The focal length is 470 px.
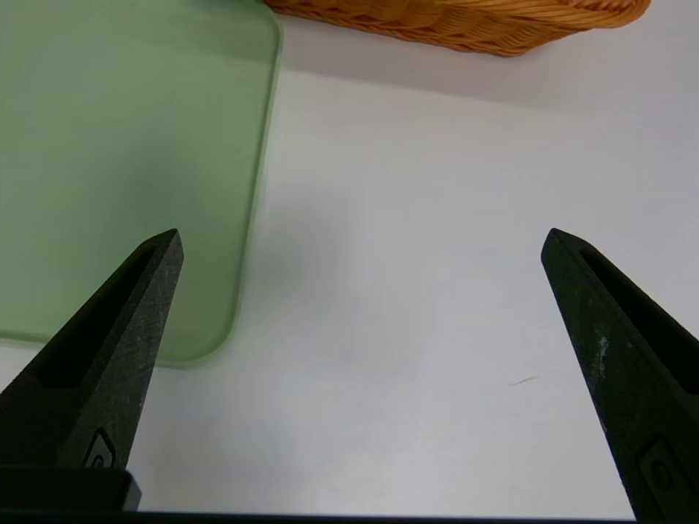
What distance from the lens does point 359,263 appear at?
12.87 inches

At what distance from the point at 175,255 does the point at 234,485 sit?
22.3 centimetres

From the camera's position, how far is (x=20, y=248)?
0.968 feet

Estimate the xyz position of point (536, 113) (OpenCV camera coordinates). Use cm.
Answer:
(14.3, -11.5, 37.3)

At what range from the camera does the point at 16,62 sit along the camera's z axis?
1.049 feet

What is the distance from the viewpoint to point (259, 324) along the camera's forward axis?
12.15 inches

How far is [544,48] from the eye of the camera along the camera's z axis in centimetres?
38.7

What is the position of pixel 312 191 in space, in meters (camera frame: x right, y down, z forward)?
(-0.027, -0.050, 0.333)

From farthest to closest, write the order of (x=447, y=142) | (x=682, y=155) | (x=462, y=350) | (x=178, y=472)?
(x=682, y=155) > (x=447, y=142) > (x=462, y=350) > (x=178, y=472)

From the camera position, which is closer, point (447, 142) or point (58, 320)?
point (58, 320)

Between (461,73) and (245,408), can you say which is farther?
(461,73)

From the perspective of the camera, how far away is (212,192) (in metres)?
0.32

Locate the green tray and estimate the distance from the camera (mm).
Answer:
[69,183], 308 mm

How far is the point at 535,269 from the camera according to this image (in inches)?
13.56

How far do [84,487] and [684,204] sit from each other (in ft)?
1.42

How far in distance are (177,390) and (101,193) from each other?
0.14m

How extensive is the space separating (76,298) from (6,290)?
4.5cm

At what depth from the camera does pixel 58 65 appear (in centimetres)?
32.4
